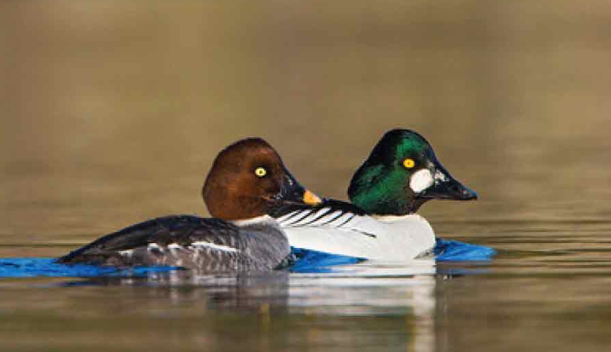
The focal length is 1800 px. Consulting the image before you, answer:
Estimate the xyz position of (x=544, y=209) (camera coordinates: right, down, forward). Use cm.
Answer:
(234, 33, 1766)

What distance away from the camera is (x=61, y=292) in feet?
40.3

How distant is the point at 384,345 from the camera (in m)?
10.2

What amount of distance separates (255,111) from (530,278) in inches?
743

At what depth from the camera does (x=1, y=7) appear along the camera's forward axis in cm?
7633

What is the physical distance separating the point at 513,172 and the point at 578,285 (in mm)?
8905

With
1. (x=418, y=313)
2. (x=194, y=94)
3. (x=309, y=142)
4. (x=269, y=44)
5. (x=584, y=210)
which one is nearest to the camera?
(x=418, y=313)

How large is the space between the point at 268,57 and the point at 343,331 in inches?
1509

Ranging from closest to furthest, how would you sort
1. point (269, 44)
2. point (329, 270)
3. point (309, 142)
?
point (329, 270) < point (309, 142) < point (269, 44)

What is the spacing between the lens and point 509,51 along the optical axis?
49252 millimetres

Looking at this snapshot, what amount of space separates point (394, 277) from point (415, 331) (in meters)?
2.60

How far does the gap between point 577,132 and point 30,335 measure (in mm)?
16898

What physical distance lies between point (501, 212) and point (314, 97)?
17.9 meters

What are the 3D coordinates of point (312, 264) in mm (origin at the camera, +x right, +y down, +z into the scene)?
(56, 690, 14135)

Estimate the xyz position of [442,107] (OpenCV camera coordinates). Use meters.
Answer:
(2.41, -1.21, 31.77)

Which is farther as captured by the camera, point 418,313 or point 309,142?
point 309,142

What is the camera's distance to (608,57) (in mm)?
45319

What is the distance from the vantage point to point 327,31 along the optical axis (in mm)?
59676

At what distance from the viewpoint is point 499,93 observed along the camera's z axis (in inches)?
1371

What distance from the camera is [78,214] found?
1784 centimetres

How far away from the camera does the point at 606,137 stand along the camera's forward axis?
2543cm

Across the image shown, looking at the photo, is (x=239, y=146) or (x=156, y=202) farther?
(x=156, y=202)

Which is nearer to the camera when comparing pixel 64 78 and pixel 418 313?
pixel 418 313
